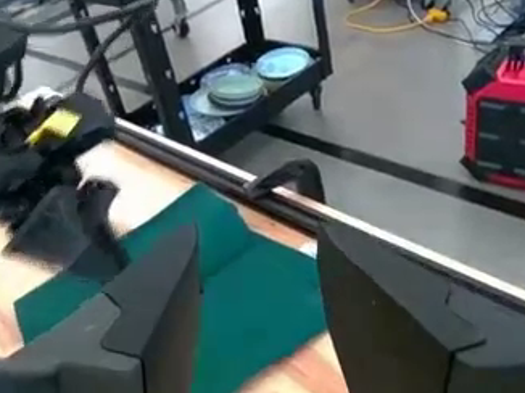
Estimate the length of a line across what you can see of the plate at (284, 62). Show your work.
True size ~ 21.9 cm
Edge pixels: (256, 70), (309, 56)
Apparent size = sqrt((309 - 256)**2 + (70 - 56)**2) = 55 px
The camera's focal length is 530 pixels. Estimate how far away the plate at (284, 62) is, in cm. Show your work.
Depth = focal length * true size / apparent size = 530 * 21.9 / 55 = 211.0 cm
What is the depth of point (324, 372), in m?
0.391
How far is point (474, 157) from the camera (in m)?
1.613
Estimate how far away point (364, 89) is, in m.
2.287
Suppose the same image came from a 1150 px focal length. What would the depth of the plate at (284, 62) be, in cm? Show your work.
Depth = focal length * true size / apparent size = 1150 * 21.9 / 55 = 457.9 cm
